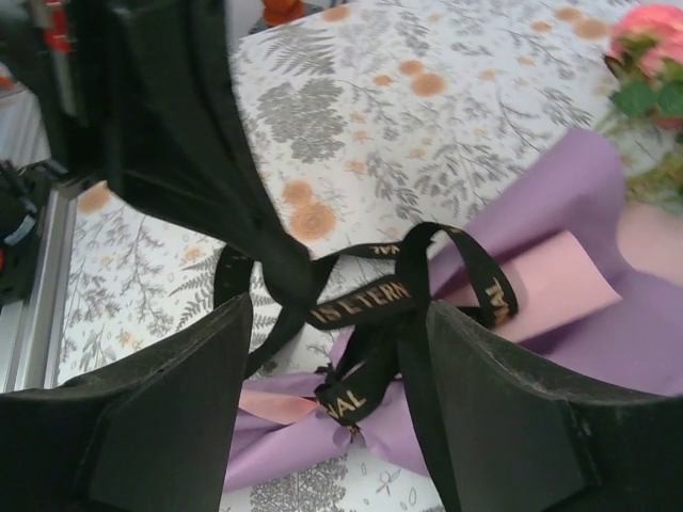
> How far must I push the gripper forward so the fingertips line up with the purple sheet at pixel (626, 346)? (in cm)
3.8 centimeters
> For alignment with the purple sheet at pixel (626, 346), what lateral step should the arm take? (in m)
Right: 0.171 meters
